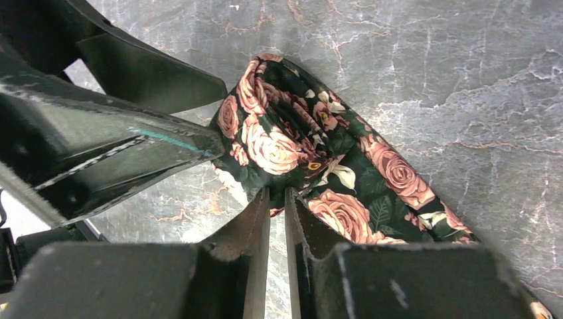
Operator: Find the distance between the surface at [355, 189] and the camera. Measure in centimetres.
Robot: 15.2cm
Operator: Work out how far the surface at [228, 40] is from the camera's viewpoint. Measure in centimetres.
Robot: 20.9cm
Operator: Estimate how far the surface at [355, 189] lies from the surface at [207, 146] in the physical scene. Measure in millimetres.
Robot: 79mm
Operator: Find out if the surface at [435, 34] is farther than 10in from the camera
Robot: No
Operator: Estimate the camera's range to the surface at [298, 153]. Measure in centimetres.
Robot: 13.3cm
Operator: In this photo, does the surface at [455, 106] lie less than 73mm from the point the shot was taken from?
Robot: No
